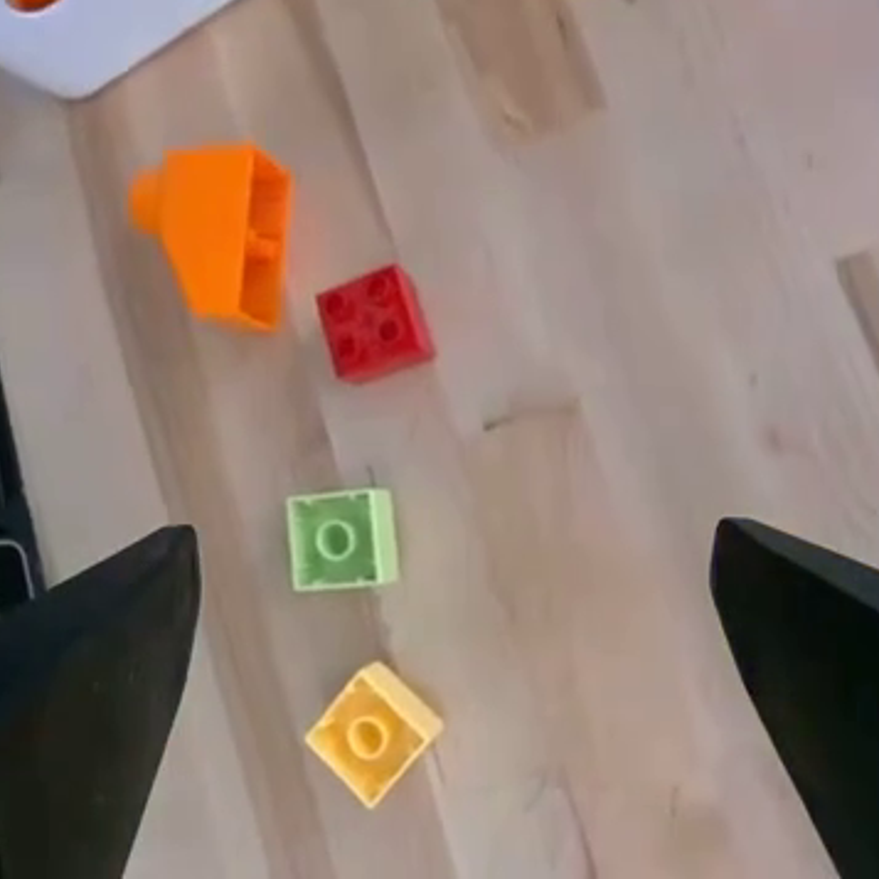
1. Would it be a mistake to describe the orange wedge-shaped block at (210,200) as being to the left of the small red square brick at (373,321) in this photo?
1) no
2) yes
1)
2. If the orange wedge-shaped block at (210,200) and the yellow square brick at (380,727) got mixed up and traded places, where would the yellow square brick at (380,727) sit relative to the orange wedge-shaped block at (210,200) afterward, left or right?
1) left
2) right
1)
